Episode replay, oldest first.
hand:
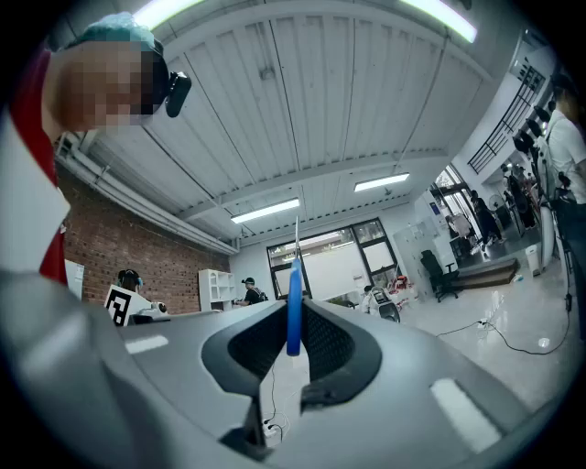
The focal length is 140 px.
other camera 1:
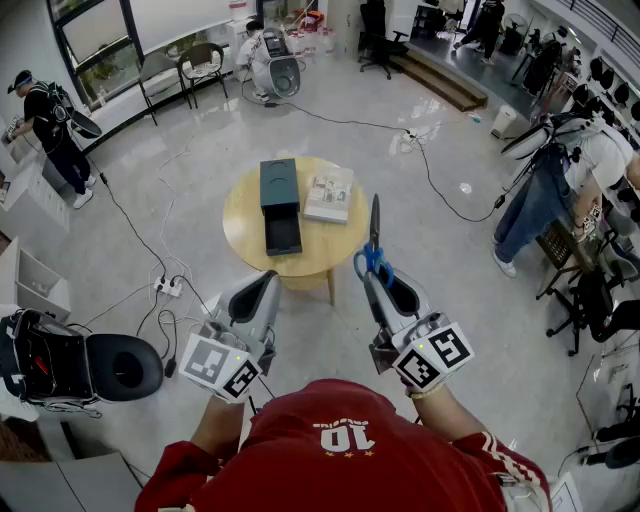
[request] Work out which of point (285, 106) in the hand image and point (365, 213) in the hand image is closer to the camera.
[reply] point (285, 106) in the hand image
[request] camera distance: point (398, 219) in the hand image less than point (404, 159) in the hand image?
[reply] nope
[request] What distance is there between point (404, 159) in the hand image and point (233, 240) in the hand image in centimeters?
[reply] about 433 cm
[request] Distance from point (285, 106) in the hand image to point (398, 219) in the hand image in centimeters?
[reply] about 394 cm
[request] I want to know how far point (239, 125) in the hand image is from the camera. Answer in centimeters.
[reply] about 119 cm
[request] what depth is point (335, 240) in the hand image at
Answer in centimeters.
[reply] about 374 cm
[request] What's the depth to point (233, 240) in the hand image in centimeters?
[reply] about 369 cm
